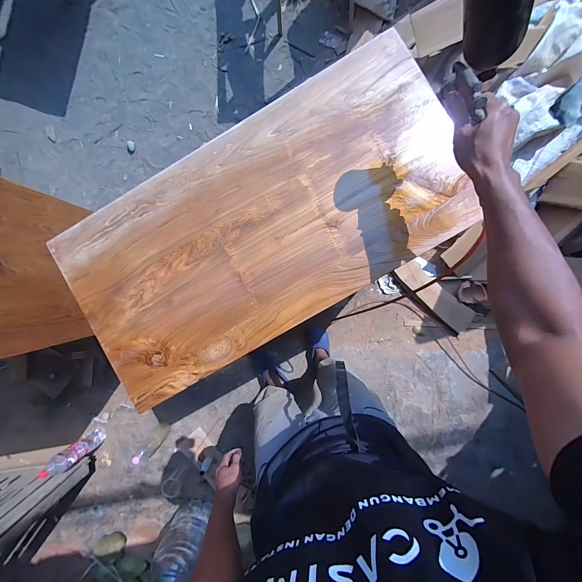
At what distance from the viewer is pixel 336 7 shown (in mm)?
1355

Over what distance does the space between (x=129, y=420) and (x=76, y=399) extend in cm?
34.5

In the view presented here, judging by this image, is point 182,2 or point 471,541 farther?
point 182,2

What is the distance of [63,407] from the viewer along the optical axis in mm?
1467

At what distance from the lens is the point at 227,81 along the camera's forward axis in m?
1.41

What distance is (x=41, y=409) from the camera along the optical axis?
5.018 ft

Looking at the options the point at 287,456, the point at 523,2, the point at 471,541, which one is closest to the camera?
the point at 471,541

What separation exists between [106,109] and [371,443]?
1.97 meters

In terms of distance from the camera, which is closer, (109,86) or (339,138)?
(339,138)

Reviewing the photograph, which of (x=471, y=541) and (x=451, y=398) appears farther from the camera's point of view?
(x=451, y=398)

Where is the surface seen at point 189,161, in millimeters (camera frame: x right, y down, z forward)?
(-248, -315, 629)

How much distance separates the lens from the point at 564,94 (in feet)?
3.08

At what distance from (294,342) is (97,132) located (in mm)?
1600

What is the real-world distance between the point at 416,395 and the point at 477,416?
0.31 metres

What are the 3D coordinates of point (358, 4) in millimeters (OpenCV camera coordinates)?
(328, -1389, 1247)

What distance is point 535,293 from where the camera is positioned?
1.071 ft

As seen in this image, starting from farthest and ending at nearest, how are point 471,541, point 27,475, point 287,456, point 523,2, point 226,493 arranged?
point 27,475, point 226,493, point 287,456, point 523,2, point 471,541

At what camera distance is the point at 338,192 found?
60.1 centimetres

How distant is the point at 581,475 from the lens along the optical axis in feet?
0.63

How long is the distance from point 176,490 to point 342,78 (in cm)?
180.0

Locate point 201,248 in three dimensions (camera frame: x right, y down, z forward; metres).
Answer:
(-0.216, -0.102, 0.623)

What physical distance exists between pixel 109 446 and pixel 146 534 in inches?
20.06

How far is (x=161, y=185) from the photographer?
631mm
